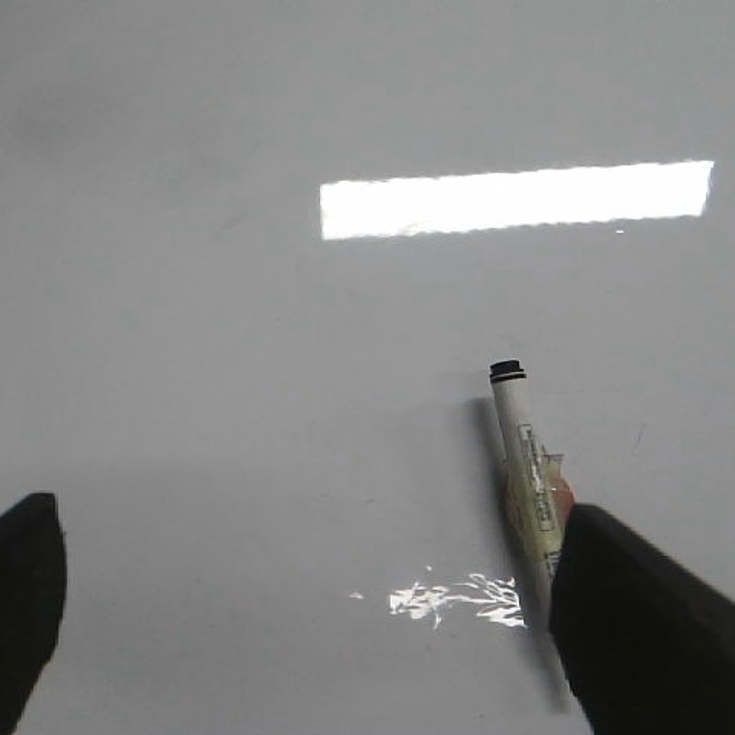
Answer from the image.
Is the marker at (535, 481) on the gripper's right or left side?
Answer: right
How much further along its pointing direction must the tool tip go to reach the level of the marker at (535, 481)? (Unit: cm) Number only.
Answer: 18.3
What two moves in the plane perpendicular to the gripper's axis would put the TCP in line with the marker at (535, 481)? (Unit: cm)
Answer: right 9.8 and down 10.0
